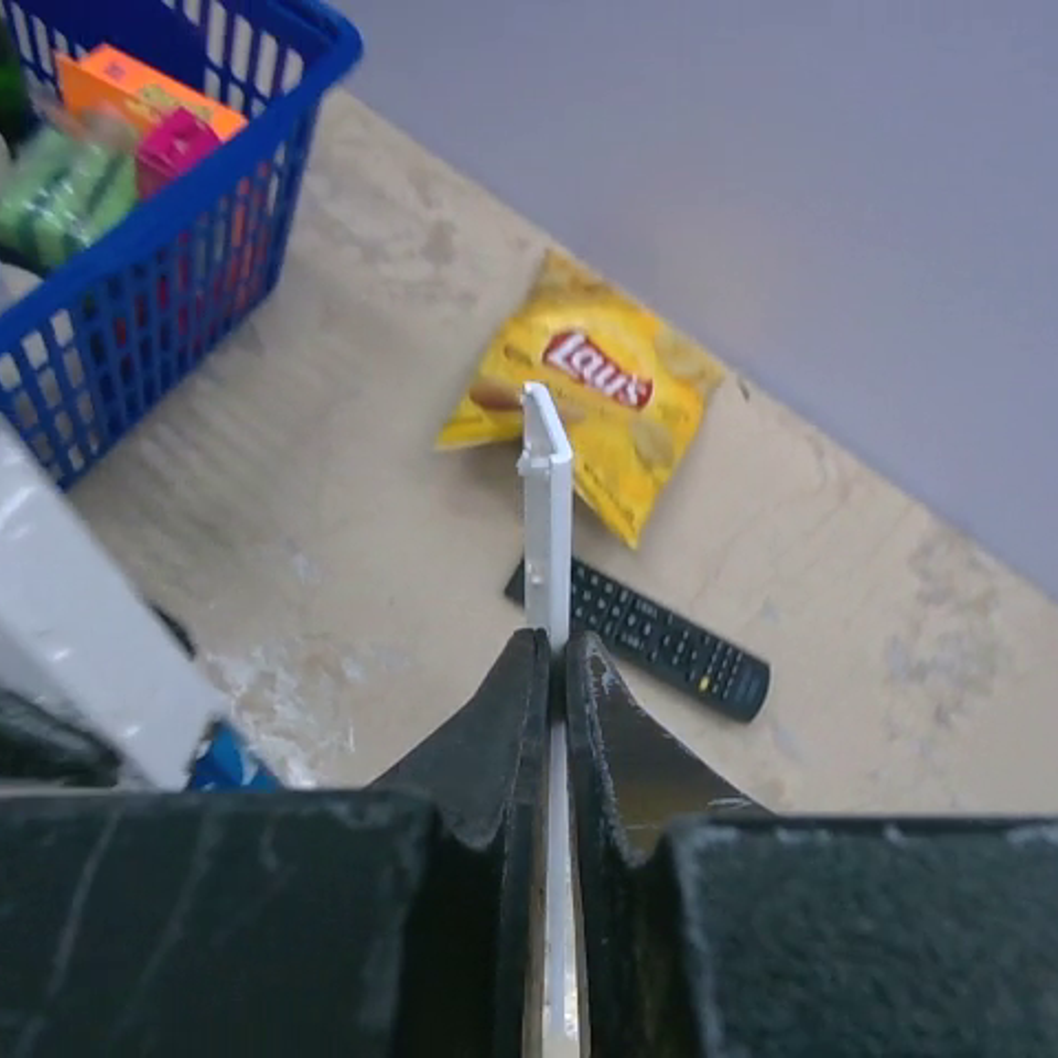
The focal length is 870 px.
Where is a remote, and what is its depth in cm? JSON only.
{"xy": [640, 629], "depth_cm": 57.3}
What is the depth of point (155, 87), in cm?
47.3
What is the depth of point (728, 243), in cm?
64.6
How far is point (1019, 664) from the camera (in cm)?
68.8
